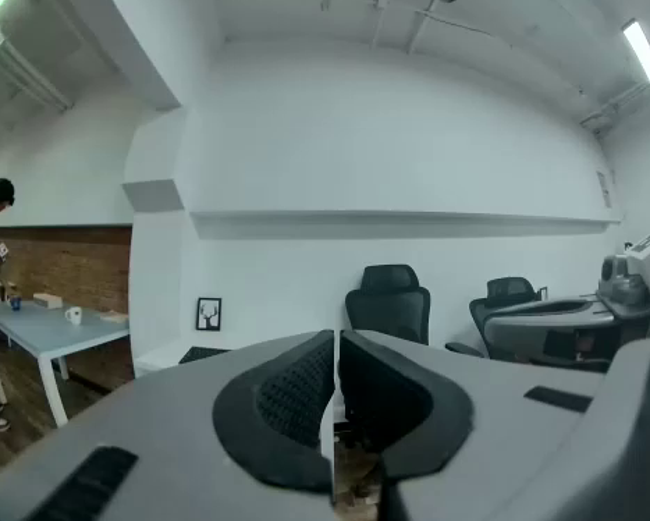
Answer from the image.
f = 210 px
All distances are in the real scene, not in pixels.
The distance separating pixel (472, 49) and pixel (468, 181) is roughly 1.49 m.
The distance separating pixel (425, 160) and pixel (305, 272) is roughly 1.11 m.
The distance separating pixel (482, 160) and pixel (437, 137) is roughly 0.43 m.
